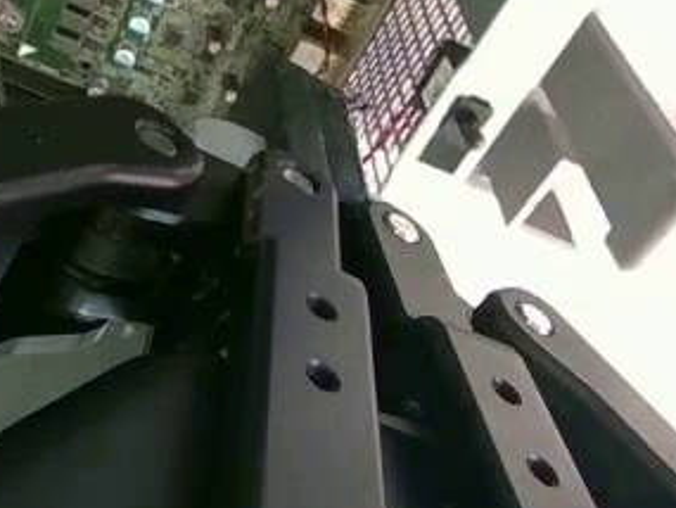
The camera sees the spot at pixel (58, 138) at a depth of 10 cm.
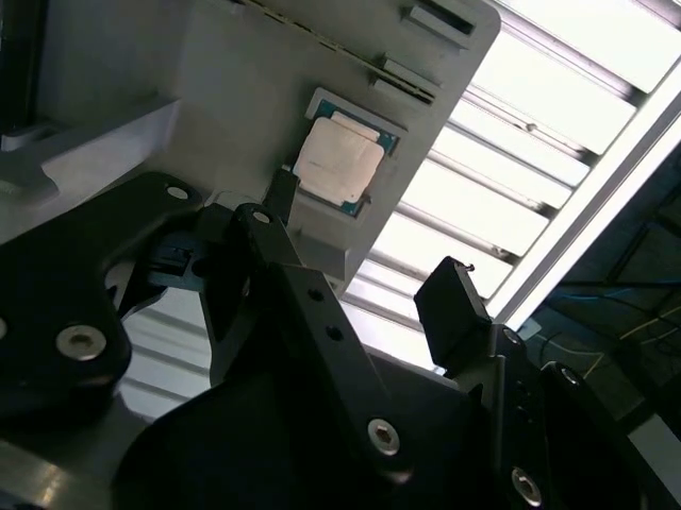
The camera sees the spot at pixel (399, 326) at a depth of 32 cm.
